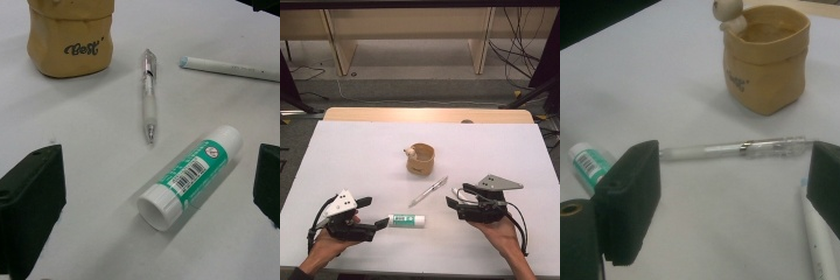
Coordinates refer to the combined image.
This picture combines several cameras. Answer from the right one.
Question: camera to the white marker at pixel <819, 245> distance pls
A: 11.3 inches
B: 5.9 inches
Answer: B

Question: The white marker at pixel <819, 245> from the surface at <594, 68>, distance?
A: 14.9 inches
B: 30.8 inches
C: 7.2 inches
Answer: A

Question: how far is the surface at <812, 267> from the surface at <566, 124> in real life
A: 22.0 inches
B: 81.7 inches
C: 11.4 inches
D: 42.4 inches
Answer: C

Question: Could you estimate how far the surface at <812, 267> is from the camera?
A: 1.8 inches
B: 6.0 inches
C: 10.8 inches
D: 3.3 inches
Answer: B

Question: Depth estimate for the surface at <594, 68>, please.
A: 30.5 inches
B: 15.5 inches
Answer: B

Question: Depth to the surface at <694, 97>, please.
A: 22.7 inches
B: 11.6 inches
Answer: B

